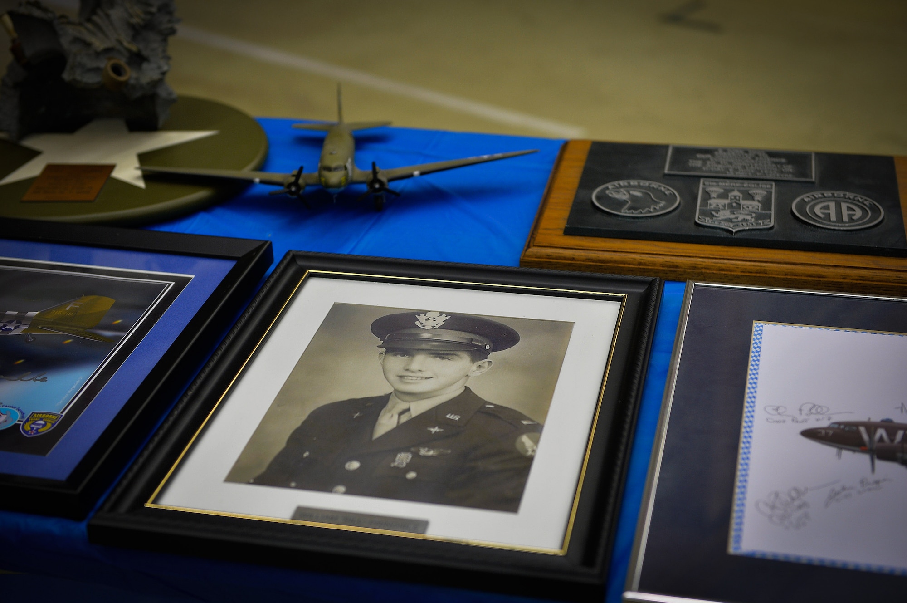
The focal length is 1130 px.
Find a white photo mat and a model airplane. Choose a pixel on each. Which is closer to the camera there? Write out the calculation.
White photo mat: pixel (441, 519), depth ≈ 77.9 cm
Model airplane: pixel (337, 165), depth ≈ 111.3 cm
Compare the depths: 77.9 < 111.3
Closer: white photo mat
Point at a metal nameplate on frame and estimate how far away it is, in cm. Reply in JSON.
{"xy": [739, 163], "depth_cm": 110.8}
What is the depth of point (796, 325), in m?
0.899
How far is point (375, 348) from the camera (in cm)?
91.1
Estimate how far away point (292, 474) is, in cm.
81.5
